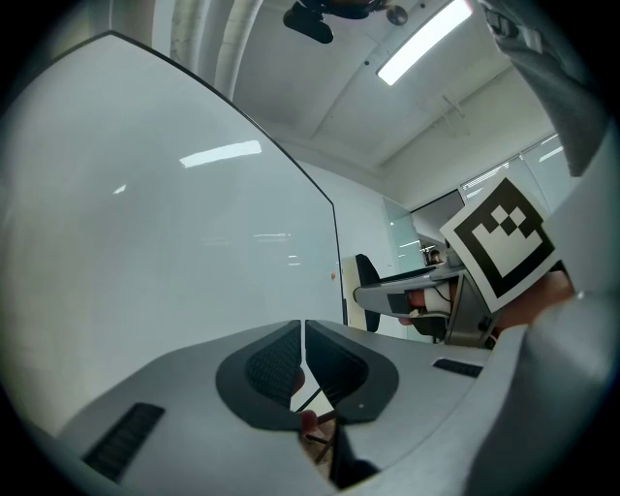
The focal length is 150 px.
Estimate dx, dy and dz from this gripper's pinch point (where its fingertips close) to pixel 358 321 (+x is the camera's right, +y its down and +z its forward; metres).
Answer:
(0.056, 0.042, 0.064)

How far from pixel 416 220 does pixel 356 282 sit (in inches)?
130.85

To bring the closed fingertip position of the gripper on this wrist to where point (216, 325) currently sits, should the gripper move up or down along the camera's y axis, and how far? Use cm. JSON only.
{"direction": "down", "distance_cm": 7.7}

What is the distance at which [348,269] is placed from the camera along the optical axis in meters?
0.189

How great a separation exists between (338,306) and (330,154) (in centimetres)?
226.0

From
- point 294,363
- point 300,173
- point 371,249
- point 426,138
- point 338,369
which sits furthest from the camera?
point 426,138

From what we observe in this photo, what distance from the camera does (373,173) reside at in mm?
2675

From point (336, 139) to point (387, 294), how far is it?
2812mm

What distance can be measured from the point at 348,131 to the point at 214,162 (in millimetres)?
2657

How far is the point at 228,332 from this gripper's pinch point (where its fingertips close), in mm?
211

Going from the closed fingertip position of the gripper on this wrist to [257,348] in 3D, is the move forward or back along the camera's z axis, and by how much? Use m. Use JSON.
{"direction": "back", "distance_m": 0.047}

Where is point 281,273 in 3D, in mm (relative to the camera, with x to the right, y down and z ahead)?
(-76, 67, 381)

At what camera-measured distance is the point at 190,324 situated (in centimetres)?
16.9

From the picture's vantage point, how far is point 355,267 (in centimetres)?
18.5

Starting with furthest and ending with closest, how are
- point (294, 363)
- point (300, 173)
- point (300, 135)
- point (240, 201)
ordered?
point (300, 135) > point (300, 173) > point (240, 201) > point (294, 363)

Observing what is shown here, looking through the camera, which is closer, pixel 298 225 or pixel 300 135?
pixel 298 225

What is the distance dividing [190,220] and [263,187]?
227 mm

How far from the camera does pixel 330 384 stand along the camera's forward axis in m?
0.073

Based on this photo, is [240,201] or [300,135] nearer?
[240,201]

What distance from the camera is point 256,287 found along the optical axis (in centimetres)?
30.0

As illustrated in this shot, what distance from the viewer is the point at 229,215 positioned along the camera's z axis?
10.61 inches

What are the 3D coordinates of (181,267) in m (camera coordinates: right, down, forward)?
(-0.192, 0.029, 0.177)

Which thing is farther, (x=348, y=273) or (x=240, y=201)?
(x=240, y=201)

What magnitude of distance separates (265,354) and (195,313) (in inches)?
7.75

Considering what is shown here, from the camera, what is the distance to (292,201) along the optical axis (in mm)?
496

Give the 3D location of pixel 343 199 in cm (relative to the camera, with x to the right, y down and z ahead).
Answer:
(38.8, -57.4, 162.6)

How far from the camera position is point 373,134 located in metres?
2.097
